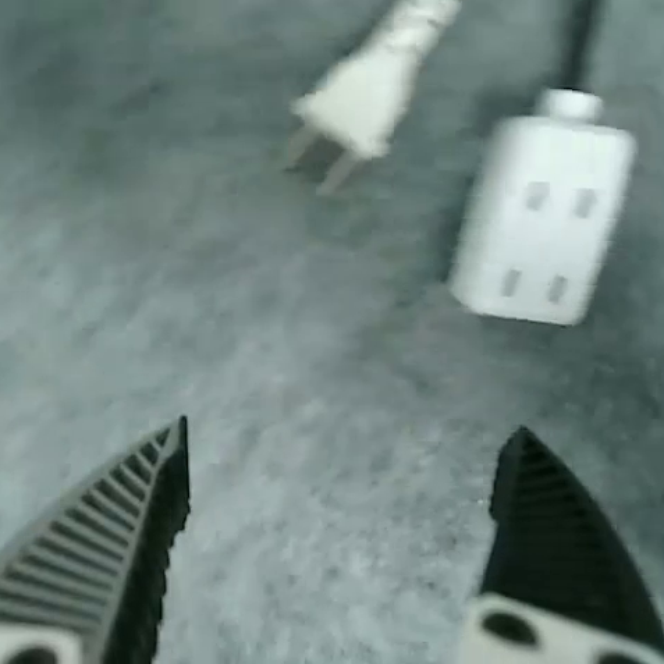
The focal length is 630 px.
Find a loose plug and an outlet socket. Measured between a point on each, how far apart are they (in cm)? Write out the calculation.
Loose plug: at (369, 98), depth ≈ 14.6 cm
Outlet socket: at (546, 219), depth ≈ 14.5 cm
Difference across the image ≈ 4.9 cm
Depth difference = 14.6 - 14.5 = 0.1 cm
Straight-line distance = sqrt(difference across the image^2 + depth difference^2) = sqrt(4.9^2 + 0.1^2) = 4.9 cm
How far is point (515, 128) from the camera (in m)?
0.141
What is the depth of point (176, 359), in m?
0.177
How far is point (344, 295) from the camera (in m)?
0.171
